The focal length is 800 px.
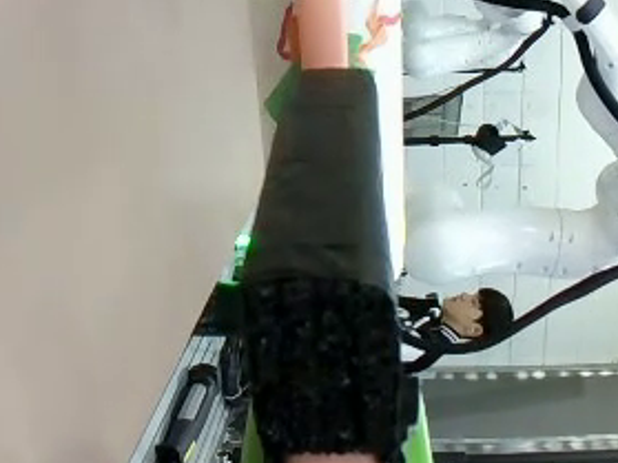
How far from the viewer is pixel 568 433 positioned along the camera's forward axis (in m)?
4.021

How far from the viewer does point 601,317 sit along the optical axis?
436.0 centimetres

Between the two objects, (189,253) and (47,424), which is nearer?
(47,424)

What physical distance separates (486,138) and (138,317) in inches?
94.88

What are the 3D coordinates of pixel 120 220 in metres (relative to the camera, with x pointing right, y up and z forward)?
(-0.114, 0.006, 0.478)

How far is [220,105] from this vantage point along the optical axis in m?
0.715

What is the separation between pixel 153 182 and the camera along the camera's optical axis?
1.771 ft

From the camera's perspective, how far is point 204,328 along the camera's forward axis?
44.65 inches

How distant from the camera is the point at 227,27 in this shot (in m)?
0.738

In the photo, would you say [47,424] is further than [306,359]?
Yes

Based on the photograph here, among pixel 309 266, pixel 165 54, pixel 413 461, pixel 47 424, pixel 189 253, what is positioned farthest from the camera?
pixel 189 253

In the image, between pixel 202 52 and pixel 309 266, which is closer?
pixel 309 266

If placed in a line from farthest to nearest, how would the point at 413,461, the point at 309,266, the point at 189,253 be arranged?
1. the point at 189,253
2. the point at 413,461
3. the point at 309,266

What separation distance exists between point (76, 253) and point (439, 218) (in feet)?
2.697

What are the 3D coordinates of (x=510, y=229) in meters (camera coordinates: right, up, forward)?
(0.300, 0.001, 1.173)

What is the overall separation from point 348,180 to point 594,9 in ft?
3.219

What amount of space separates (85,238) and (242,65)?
0.427m

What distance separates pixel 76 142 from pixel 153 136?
0.433 feet

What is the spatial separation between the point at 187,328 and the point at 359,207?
1.711 feet

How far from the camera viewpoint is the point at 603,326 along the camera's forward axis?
4.371 meters

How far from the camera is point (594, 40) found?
99.3 centimetres

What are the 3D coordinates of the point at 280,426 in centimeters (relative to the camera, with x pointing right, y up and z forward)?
(-0.3, -2.4, 9.9)

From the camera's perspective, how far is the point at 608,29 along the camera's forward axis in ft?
3.246
